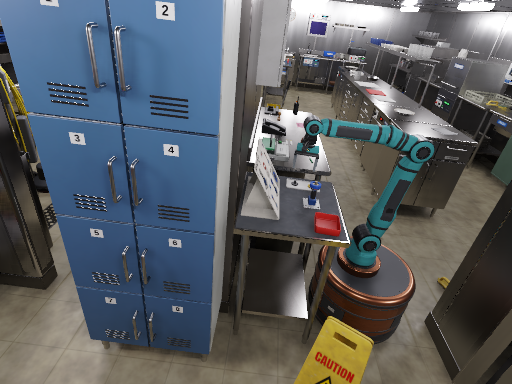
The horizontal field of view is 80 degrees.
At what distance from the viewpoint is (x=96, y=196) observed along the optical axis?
3.750 feet

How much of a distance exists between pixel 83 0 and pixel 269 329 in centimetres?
187.6

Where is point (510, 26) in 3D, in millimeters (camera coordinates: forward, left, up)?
(4997, -4174, 2714)

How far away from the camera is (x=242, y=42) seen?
3.938 feet

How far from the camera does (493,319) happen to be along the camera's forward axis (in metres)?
1.544

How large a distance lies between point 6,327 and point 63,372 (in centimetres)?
50.4

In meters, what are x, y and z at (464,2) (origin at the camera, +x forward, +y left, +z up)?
(4.338, -2.969, 2.698)

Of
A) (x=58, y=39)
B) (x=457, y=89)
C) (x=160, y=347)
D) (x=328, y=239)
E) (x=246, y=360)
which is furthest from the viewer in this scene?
(x=457, y=89)

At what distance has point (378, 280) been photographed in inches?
71.09

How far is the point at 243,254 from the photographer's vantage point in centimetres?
154.4

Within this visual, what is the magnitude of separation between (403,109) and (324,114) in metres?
3.086

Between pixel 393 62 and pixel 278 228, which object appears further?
pixel 393 62

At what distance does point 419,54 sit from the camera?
3709 mm

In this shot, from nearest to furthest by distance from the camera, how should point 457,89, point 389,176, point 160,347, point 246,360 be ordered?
point 160,347 < point 246,360 < point 389,176 < point 457,89

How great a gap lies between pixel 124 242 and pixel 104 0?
850mm

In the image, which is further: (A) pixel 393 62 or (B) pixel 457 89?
(A) pixel 393 62

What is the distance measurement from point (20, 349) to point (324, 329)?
165.9cm

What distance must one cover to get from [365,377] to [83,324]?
1.696 metres

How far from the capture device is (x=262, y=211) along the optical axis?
1.563 meters

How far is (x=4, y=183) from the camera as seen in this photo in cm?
161.0

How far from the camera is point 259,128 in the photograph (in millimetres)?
2538

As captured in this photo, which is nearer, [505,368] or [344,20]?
[505,368]

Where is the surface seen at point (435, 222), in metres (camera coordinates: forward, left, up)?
(3.252, -1.916, -0.326)
